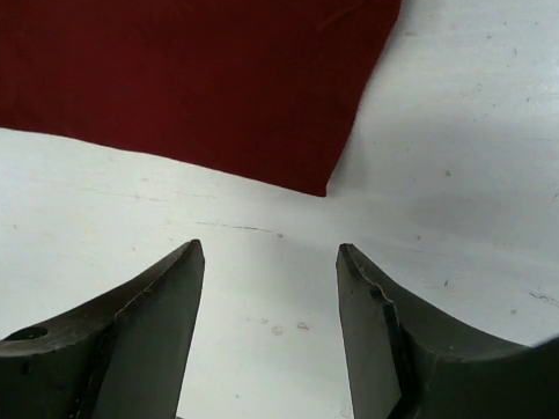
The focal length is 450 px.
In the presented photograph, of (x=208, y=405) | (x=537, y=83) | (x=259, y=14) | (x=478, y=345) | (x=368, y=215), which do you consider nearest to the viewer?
(x=478, y=345)

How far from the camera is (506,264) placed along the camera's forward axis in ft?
0.492

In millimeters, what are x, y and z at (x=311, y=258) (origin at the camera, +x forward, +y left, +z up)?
(186, -13, -20)

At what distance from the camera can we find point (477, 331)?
0.078 m

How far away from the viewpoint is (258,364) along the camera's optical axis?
0.771 feet

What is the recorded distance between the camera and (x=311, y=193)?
0.554ft

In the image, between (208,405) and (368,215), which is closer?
(368,215)

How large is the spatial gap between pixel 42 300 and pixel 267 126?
0.231 metres

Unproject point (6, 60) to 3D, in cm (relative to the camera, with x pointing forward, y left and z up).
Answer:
(20.3, 12.3, 6.7)

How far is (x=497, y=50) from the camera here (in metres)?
0.122

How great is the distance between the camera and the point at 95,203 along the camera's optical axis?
23.1 centimetres

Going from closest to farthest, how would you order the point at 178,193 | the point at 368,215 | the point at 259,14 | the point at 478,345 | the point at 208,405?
the point at 478,345, the point at 259,14, the point at 368,215, the point at 178,193, the point at 208,405

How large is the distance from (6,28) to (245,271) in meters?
0.147

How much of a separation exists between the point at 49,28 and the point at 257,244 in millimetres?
122

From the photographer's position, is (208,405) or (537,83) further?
(208,405)

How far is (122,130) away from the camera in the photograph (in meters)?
0.194

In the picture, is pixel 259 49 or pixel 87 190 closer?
pixel 259 49

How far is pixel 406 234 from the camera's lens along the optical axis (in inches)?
6.35

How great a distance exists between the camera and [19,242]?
28.5cm

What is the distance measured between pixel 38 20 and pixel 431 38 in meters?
0.154

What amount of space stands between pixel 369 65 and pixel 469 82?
29 millimetres

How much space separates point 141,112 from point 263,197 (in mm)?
60

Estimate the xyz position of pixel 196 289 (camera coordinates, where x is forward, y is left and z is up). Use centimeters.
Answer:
(13.8, 2.5, -2.4)
